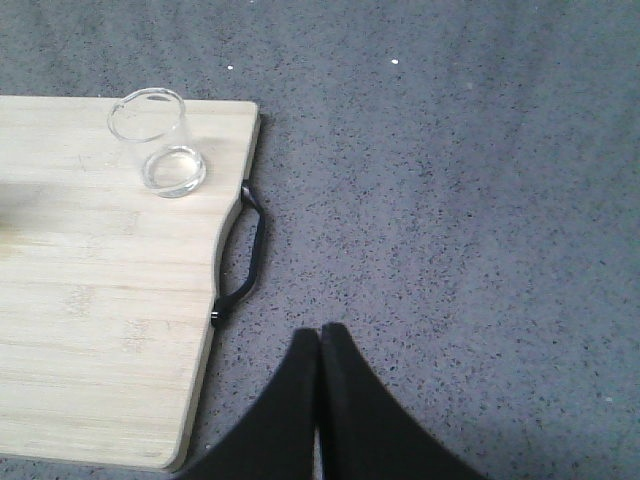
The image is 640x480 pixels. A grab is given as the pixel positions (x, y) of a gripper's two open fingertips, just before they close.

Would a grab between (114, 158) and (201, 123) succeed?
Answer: Yes

